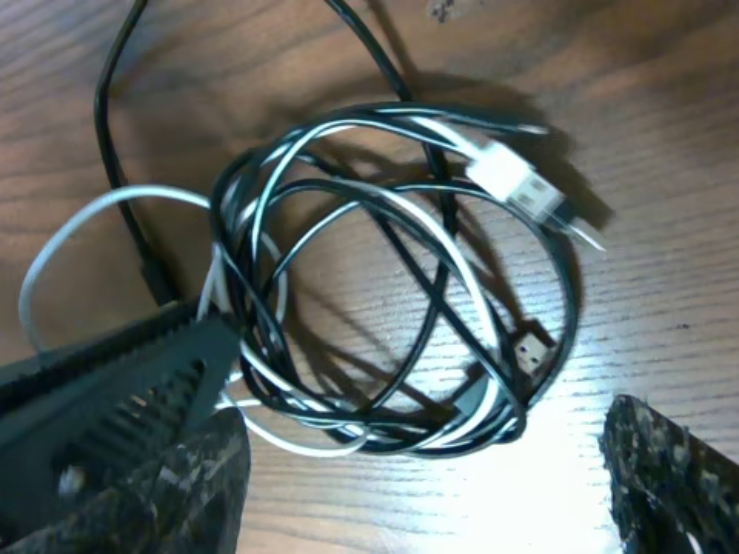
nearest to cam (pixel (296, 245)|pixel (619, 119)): Pixel (619, 119).
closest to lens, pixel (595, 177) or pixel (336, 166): Pixel (595, 177).
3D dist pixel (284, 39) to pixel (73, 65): 112 mm.
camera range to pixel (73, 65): 237 mm.
